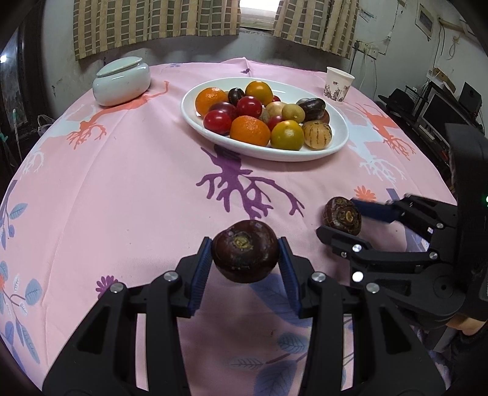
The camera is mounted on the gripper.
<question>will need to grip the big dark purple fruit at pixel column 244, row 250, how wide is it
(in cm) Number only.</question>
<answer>4.0</answer>
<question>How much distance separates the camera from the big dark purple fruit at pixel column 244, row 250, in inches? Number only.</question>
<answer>4.1</answer>
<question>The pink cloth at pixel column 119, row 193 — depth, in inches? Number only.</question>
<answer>6.4</answer>
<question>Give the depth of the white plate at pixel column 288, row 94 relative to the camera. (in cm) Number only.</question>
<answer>32.8</answer>
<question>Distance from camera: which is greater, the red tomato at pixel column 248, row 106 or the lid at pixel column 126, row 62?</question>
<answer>lid</answer>
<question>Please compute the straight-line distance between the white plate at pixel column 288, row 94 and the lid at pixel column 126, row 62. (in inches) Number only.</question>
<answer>13.6</answer>
